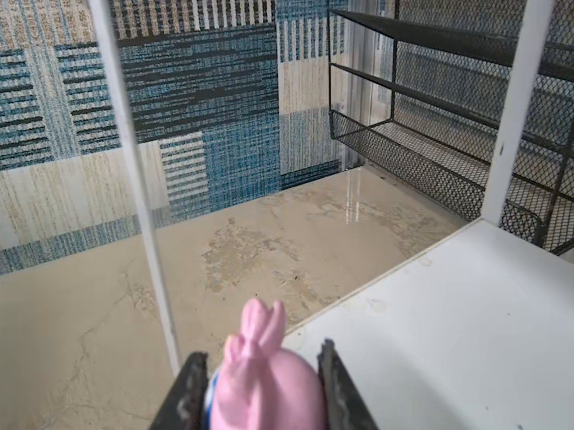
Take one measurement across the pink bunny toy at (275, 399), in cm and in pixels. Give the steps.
Physical span ≈ 2.3 cm
Edges: (212, 399), (323, 399)
Apparent span = 323 - 212 = 111 px
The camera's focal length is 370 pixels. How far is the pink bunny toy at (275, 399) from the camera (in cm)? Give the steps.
Distance = focal length × physical span / apparent span = 370 × 2.3 / 111 = 7.7 cm
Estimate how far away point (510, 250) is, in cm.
20.8
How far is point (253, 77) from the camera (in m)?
0.609
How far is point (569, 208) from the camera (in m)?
0.393
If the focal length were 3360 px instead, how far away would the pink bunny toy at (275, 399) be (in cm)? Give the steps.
Distance = focal length × physical span / apparent span = 3360 × 2.3 / 111 = 69.6 cm
